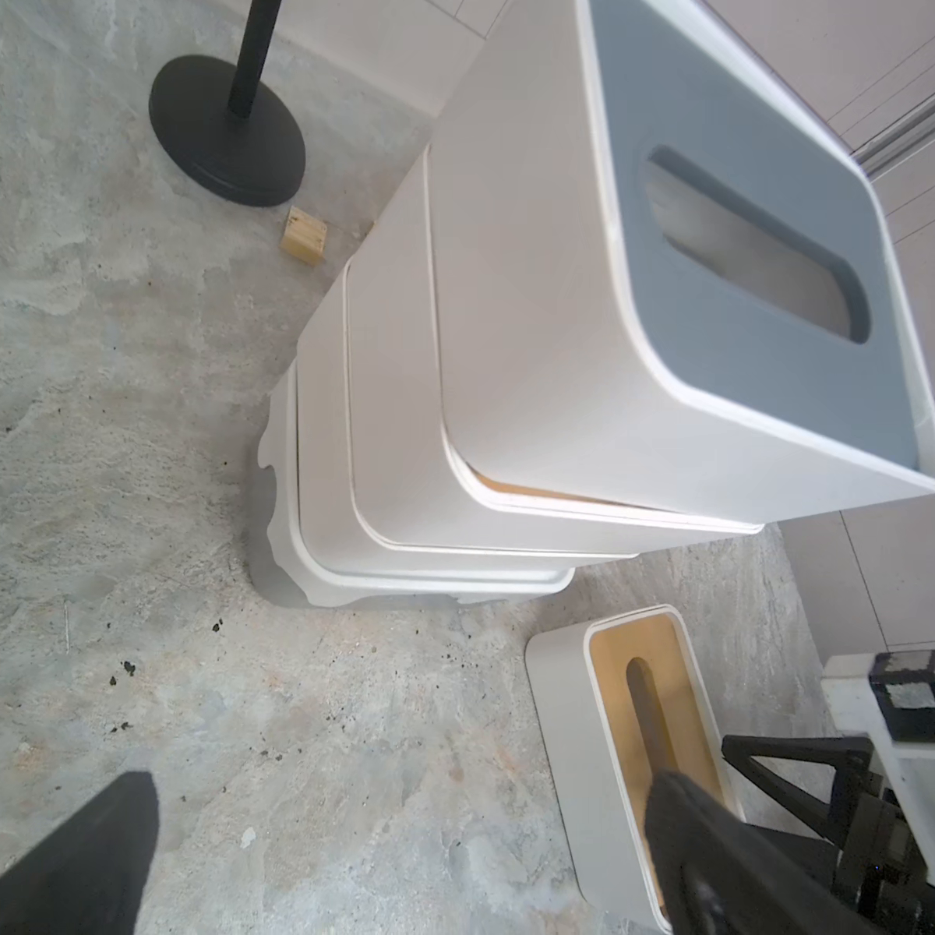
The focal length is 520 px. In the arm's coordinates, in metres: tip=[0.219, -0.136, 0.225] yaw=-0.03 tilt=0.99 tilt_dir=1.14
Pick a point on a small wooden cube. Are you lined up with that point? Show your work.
Small wooden cube: at (304, 234)
Where the gripper would land, going straight down: (186, 754)
Error right in the picture ≈ 0.026 m
Error up in the picture ≈ 0.325 m
Picture right, in the arm's axes = (cos(yaw), sin(yaw)) = (cos(-0.03), sin(-0.03)) = (1.000, -0.030)
Picture up, in the arm's axes = (-sin(yaw), cos(yaw)) = (0.030, 1.000)
Move = error right × picture right + error up × picture up = 0.026 × (1.000, -0.030) + 0.325 × (0.030, 1.000) = (0.036, 0.324) m
Goal = tip + move = (0.219, -0.136) + (0.036, 0.324) = (0.255, 0.188) m
Distance to move = √(0.036² + 0.324²) = 0.326 m
Lined up (within 0.02 m)? 0.326 ≥ 0.02, so no
